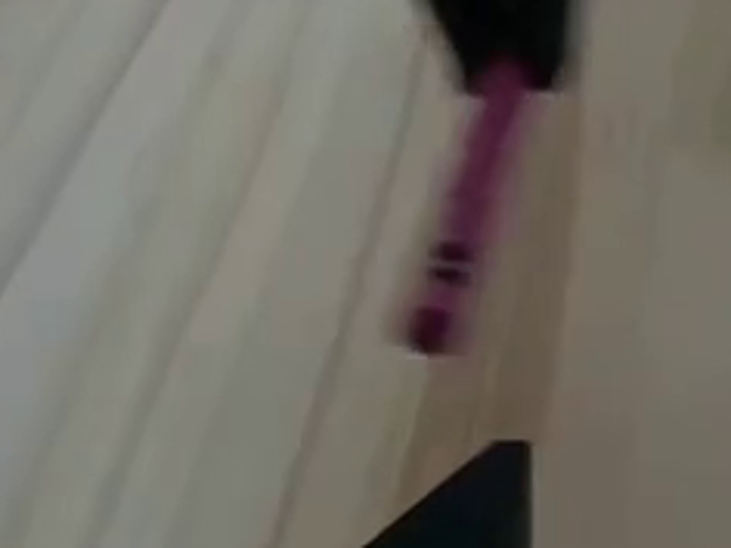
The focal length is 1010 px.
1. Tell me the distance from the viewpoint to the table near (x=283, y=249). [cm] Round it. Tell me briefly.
25 cm from the camera.
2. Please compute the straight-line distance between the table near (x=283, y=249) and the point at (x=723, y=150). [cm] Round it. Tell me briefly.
11 cm
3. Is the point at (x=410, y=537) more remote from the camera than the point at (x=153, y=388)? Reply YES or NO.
NO
